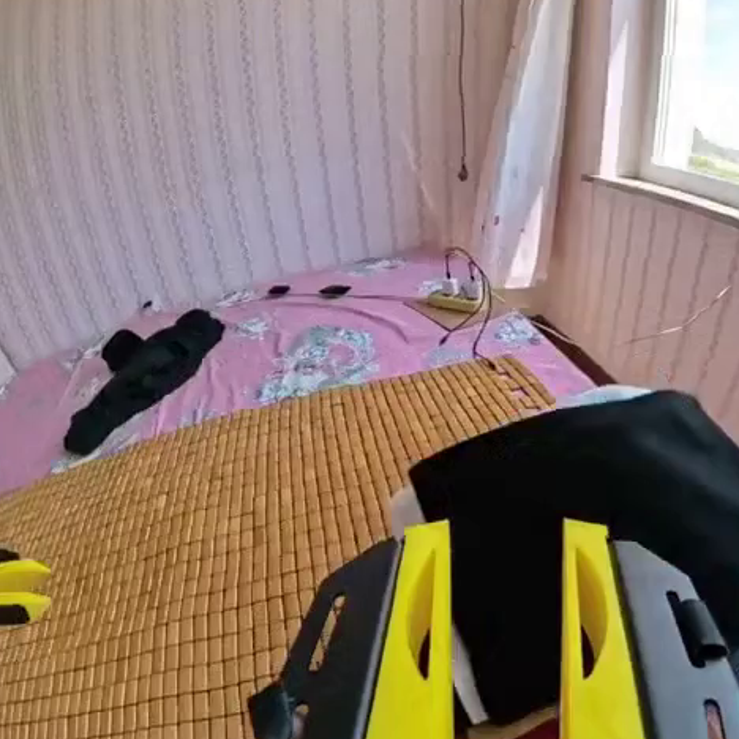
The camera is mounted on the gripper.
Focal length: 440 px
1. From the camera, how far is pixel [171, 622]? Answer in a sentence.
Relative to the camera, pixel [171, 622] sits at a depth of 57.5 cm.
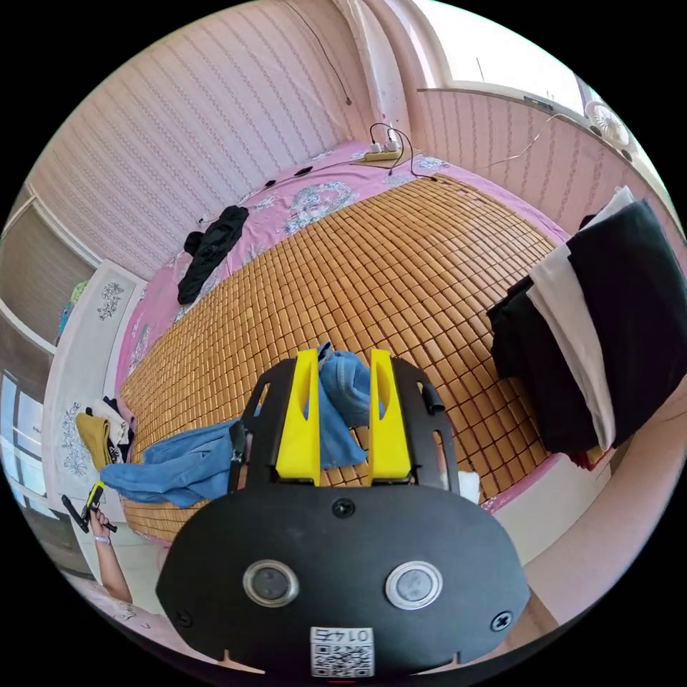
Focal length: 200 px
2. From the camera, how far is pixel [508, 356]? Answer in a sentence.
Relative to the camera, pixel [508, 356] sits at a depth of 20.2 cm.
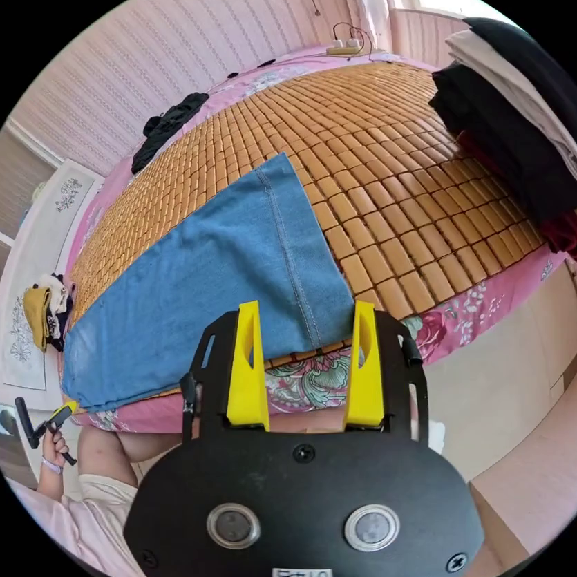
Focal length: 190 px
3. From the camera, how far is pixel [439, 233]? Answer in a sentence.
Relative to the camera, pixel [439, 233] sits at a depth of 16.1 cm.
